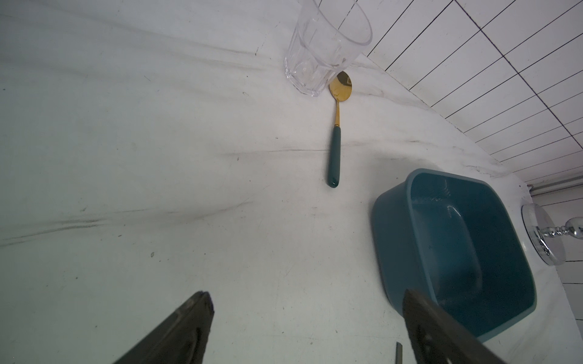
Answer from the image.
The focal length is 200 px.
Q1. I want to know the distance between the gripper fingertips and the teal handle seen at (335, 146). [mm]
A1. 195 mm

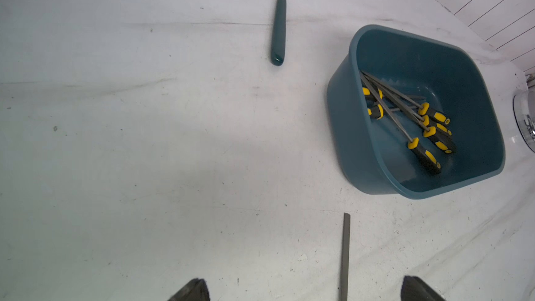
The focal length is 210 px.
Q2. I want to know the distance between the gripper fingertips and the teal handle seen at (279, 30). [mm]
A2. 229 mm

